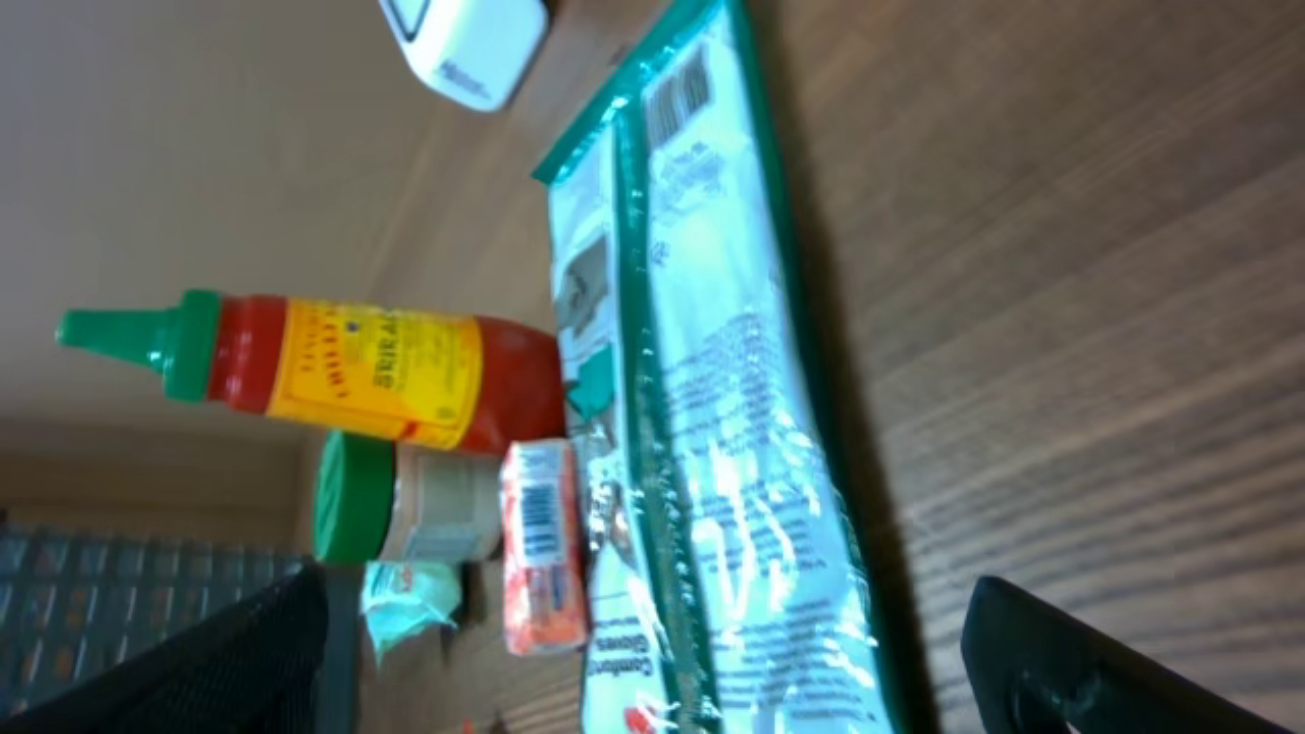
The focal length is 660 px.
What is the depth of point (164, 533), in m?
0.903
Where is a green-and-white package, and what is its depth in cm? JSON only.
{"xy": [737, 645], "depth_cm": 17.5}
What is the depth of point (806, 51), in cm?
20.9
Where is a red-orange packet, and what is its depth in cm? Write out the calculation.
Position in the image: (545, 608)
Edge pixels: (533, 443), (548, 651)
Size in the image = √((548 − 533)² + (651 − 443)²) = 209 px
Physical size ≈ 7.2 cm
Distance from the camera = focal length × physical size / size in the image = 660 × 7.2 / 209 = 22.7 cm
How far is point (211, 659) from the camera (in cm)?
7.1
